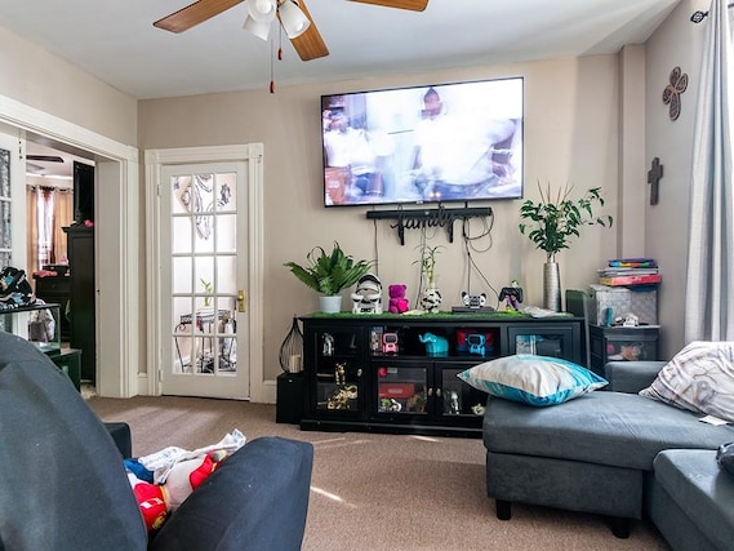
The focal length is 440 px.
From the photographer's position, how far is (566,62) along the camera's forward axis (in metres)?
3.30

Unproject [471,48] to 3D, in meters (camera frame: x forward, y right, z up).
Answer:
(3.15, 0.74, 1.62)

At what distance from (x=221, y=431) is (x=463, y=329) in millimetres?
1833

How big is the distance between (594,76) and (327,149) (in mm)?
2047

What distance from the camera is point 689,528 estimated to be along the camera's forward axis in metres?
1.52

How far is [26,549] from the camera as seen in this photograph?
544 millimetres

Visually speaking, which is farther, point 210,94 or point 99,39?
point 210,94

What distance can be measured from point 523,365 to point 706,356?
0.78 m

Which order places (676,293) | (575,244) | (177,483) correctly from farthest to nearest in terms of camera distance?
(575,244) > (676,293) > (177,483)

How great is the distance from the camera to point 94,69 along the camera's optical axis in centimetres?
331

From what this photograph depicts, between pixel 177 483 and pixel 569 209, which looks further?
pixel 569 209

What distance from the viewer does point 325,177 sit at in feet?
11.4

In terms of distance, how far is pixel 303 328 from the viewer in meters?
3.15

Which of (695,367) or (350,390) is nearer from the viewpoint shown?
(695,367)

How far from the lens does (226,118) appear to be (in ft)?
12.3

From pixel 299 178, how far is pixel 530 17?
1.98 meters

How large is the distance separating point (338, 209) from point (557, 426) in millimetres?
2313

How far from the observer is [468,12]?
271 cm

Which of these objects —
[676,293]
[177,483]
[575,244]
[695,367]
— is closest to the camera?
[177,483]

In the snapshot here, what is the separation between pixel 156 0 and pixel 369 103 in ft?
5.06

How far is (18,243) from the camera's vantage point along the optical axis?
3.03m

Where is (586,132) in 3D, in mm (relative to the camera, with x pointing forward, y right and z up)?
(3290, 1618, 1059)

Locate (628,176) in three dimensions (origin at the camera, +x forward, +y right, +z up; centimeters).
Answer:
(319, 187, 71)
